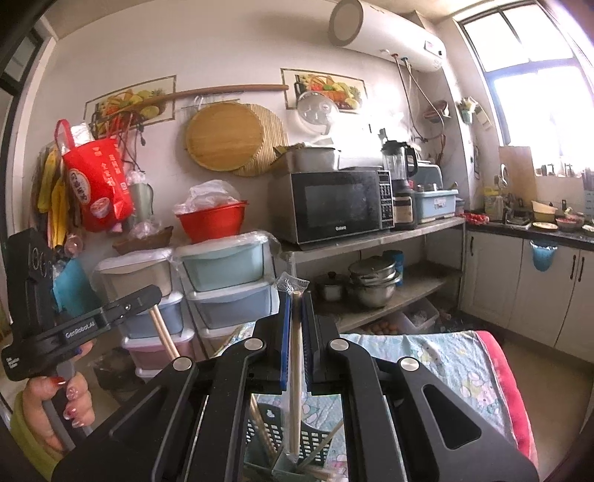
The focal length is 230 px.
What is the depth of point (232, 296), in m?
0.761
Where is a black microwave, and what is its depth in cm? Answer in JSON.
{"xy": [312, 206], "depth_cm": 81.9}
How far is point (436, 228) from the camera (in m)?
1.047
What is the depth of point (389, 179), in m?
0.930
